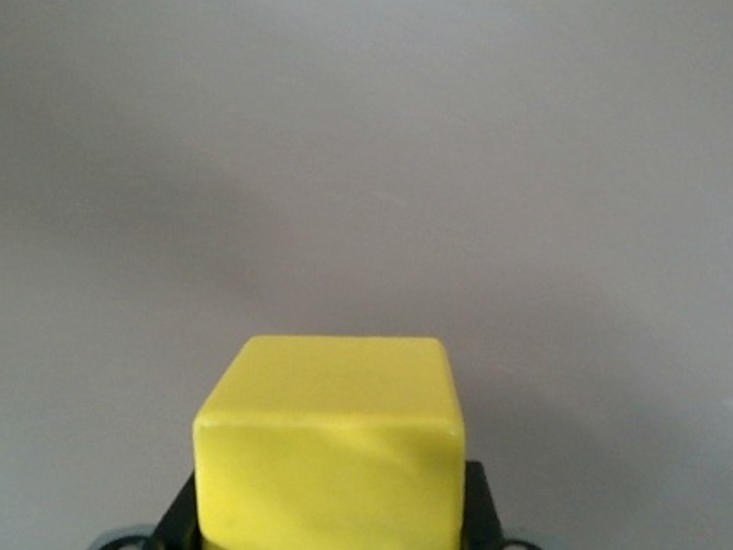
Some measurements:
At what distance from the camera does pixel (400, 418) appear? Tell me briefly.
I'd estimate 0.127 metres.
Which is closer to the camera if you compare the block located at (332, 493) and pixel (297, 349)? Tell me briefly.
The block located at (332, 493) is nearer.
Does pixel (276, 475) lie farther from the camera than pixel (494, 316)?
no
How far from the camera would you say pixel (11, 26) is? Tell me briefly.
It's about 0.303 metres away.
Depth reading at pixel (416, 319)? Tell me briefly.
About 0.302 metres.
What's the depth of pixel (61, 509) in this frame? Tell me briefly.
Roughly 0.351 metres from the viewpoint.
